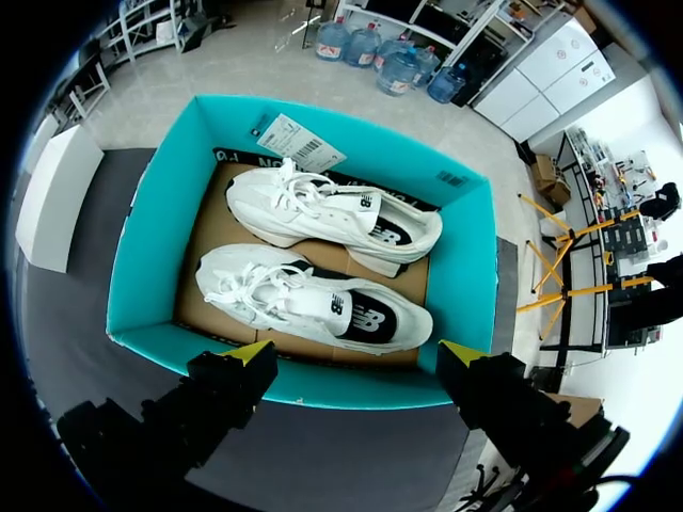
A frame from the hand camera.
Give the depth of the paper tag at pixel (x=295, y=141) relative to the camera.
about 9.9 inches
Can you tell how far pixel (x=423, y=284) is from the camera?
about 14.3 inches
What depth does the camera see pixel (x=355, y=144) at?
about 9.9 inches
Estimate the distance between the camera and pixel (x=467, y=332).
about 9.7 inches
